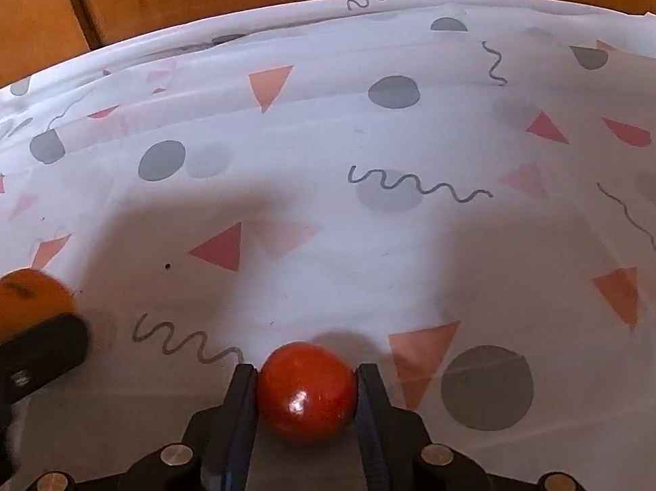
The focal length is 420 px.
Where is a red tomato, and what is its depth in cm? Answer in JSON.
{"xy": [307, 391], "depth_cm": 10.5}
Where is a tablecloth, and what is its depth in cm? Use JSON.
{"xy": [449, 232], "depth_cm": 16.2}
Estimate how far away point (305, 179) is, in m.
0.196
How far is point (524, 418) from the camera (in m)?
0.107
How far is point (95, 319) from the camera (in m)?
0.160
